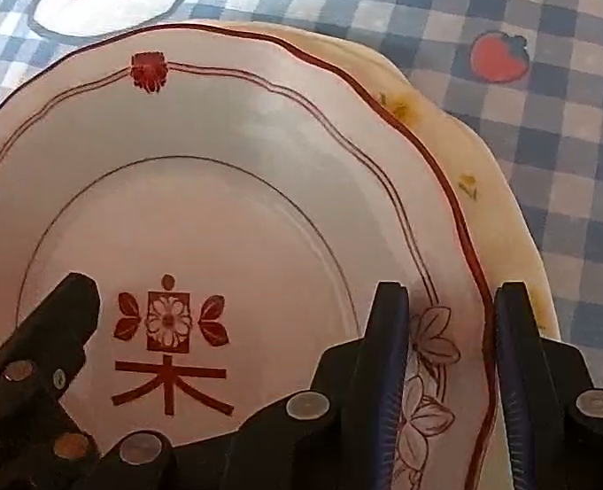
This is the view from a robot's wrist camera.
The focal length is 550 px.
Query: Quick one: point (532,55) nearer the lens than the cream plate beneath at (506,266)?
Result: no
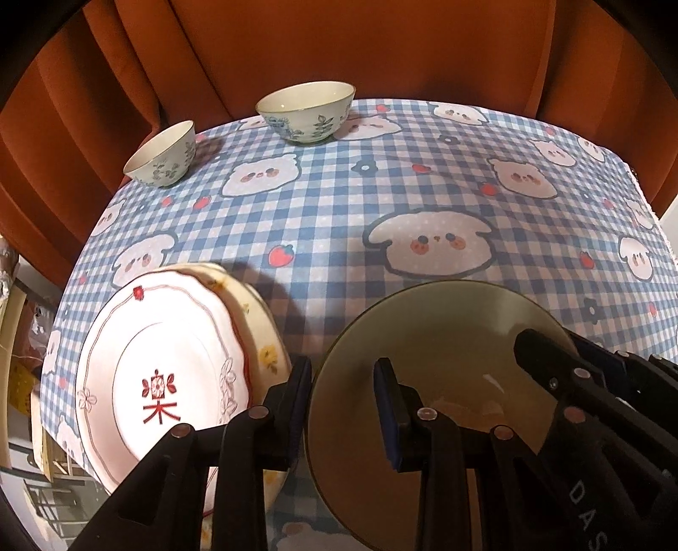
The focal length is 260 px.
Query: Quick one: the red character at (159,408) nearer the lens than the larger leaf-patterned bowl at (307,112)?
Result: yes
